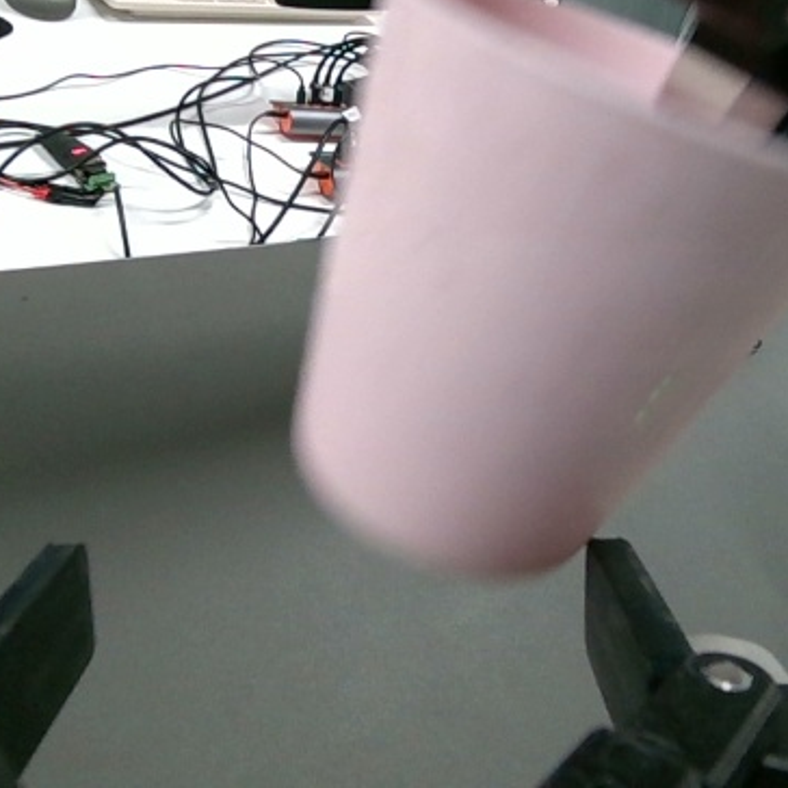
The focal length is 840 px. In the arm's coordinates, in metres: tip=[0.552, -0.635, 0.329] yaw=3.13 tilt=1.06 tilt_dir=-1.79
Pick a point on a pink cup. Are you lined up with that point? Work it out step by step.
Pink cup: at (581, 219)
Going straight down, the gripper lands: below the image
Error right in the image ≈ 0.012 m
Error up in the image ≈ 0.016 m
Image right, in the arm's axes = (cos(yaw), sin(yaw)) = (cos(3.13), sin(3.13)) = (-1.000, 0.012)
Image up, in the arm's axes = (-sin(yaw), cos(yaw)) = (-0.012, -1.000)
Move = error right · image right + error up · image up = 0.012 · (-1.000, 0.012) + 0.016 · (-0.012, -1.000) = (-0.012, -0.016) m
New position = tip + move = (0.552, -0.635) + (-0.012, -0.016) = (0.540, -0.651) m
Length of the move = √((-0.012)² + (-0.016)²) = 0.02000 m
Lined up (within 0.02 m)? 0.02000 ≥ 0.02, so no
